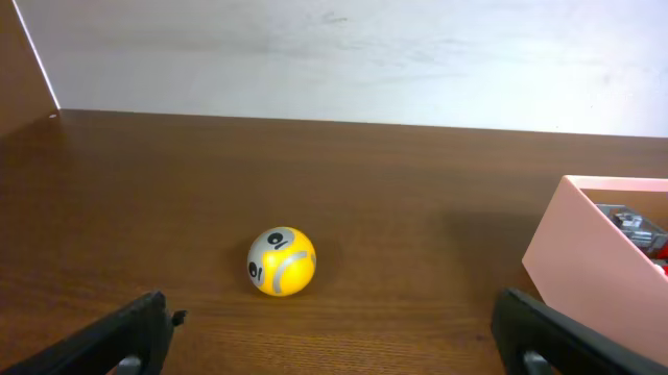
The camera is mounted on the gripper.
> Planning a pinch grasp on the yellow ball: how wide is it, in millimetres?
56 mm
